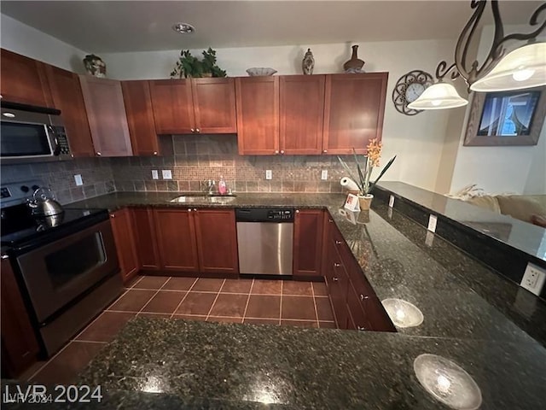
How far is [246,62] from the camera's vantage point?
2.59m

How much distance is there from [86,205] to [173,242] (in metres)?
0.98

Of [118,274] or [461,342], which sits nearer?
[461,342]

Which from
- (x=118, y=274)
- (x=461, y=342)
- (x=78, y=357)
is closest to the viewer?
(x=461, y=342)

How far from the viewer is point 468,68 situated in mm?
2688

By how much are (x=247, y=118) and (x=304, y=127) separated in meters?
0.64

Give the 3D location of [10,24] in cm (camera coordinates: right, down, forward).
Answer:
(-227, -156, 189)

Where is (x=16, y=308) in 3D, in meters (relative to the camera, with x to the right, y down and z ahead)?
(-1.68, 0.68, 1.44)

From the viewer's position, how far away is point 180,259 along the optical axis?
2602 mm

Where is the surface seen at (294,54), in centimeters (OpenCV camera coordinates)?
(25, -173, 253)

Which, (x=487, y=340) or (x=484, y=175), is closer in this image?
(x=487, y=340)

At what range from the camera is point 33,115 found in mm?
1749

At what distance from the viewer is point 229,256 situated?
2.54 meters

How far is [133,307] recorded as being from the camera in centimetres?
217

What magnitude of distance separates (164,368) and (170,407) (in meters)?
0.12

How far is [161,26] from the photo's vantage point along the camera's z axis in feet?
6.77

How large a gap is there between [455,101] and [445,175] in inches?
59.3

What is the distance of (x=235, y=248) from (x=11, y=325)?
5.56 ft

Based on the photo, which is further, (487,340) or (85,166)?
(85,166)

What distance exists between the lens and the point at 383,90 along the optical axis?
2.26 metres

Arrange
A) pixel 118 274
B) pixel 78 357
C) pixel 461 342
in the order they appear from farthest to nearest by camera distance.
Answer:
pixel 118 274 → pixel 78 357 → pixel 461 342

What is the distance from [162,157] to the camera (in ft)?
9.41

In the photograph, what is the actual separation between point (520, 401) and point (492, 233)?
905 mm
